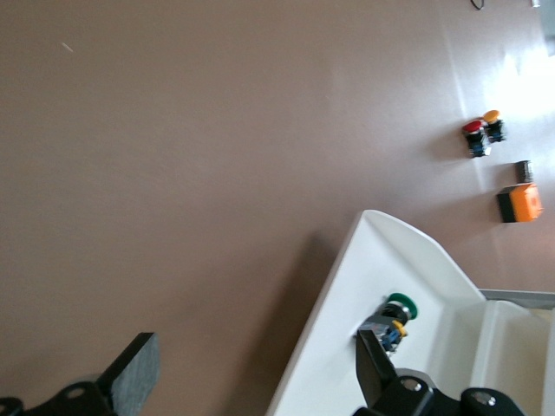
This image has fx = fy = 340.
How far from the camera would you say the spot at x=236, y=35 is, in cm? Format: JSON
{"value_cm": 41.8}
How far from the camera would you say the spot at x=260, y=157 is, in cm? Format: JSON
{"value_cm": 42.1}
How far from the camera would you say the spot at x=208, y=40 is, in cm? Format: JSON
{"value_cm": 39.5}
How far from the camera would you say the spot at x=38, y=127 is, in cm? Format: JSON
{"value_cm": 29.0}
How far from the camera would you say the spot at x=437, y=148 is, in cm? Format: JSON
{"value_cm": 66.4}
How far from the camera would you say the spot at x=467, y=111 is, in cm? Format: JSON
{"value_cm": 75.8}
What depth does the camera see the spot at x=1, y=256 at, in cm? Format: JSON
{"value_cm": 26.7}
